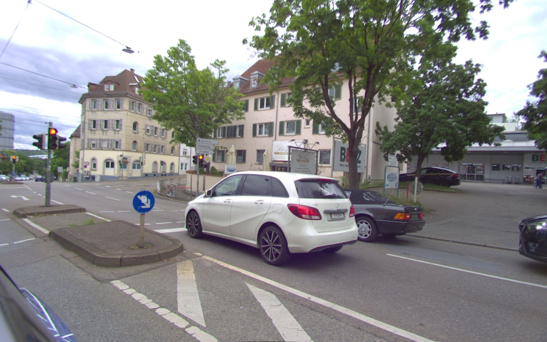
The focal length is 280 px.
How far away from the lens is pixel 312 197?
4.54 m

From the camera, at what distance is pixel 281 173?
29.6 meters

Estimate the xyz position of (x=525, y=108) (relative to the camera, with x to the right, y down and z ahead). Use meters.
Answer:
(16.56, -3.86, 18.36)

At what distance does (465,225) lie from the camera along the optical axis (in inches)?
385

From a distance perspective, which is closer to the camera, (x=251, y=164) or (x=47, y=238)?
(x=47, y=238)

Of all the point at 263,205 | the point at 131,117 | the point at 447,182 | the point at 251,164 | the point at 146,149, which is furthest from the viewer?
the point at 146,149

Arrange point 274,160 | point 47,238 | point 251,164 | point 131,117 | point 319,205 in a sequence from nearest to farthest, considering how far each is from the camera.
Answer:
point 319,205 < point 47,238 < point 274,160 < point 251,164 < point 131,117

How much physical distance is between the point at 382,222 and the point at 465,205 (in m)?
9.89

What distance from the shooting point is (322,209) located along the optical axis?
14.7 ft

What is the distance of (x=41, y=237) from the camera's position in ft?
24.7

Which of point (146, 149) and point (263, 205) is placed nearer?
point (263, 205)

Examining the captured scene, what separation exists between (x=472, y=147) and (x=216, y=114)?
20.4 metres

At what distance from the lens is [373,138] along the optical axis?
23.6m

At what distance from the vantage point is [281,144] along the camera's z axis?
29304 millimetres

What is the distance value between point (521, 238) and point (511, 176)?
140ft

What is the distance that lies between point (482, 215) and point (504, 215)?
0.82m

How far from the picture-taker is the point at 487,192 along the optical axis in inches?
865

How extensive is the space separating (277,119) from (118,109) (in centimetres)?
3354

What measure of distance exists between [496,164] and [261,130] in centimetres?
3592

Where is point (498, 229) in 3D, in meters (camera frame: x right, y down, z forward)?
(7.35, 1.85, 9.13)

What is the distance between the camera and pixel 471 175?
43.9 metres

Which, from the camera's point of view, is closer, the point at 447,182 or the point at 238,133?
the point at 447,182

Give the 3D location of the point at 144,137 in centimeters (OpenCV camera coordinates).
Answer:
(-2140, -541, 4868)
